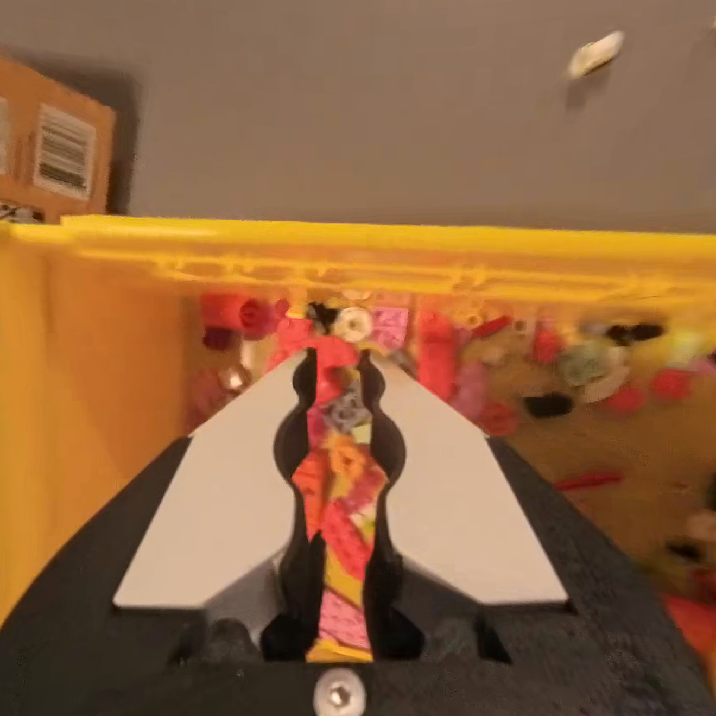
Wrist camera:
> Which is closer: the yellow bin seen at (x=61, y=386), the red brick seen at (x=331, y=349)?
the yellow bin
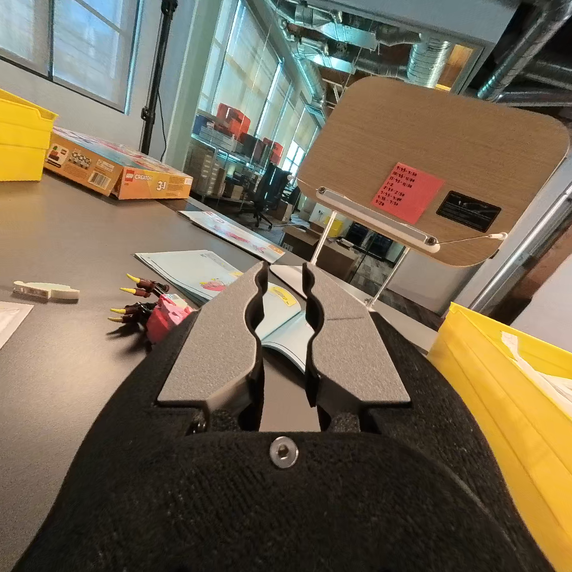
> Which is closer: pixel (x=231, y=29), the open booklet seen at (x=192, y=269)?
the open booklet seen at (x=192, y=269)
